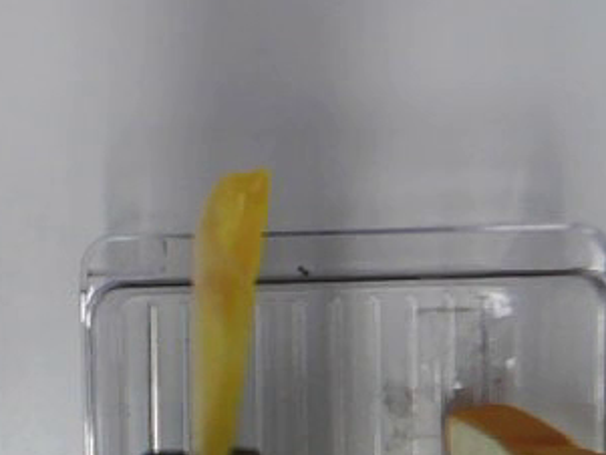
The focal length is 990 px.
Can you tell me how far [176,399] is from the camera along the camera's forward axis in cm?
29.1

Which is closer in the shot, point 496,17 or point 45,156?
point 45,156

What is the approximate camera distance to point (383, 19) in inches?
11.89

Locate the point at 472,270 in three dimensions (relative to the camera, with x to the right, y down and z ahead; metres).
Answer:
(0.050, 0.013, 0.306)

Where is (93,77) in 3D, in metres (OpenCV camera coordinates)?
(-0.061, -0.044, 0.287)

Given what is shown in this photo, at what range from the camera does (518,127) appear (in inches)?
12.19

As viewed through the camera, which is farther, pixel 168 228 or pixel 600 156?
pixel 600 156

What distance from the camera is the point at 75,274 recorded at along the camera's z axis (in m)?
0.285

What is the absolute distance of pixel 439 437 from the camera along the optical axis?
303mm

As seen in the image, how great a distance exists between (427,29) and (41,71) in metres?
0.115

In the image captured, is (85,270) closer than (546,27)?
Yes

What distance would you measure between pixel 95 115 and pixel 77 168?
1.6 centimetres

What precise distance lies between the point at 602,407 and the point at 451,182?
83 millimetres

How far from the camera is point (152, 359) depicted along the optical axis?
0.290m

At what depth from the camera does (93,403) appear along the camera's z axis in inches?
11.28

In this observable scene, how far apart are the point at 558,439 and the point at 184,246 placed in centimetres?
11.5

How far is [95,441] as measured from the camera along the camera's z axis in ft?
0.940

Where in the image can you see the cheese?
(226, 292)
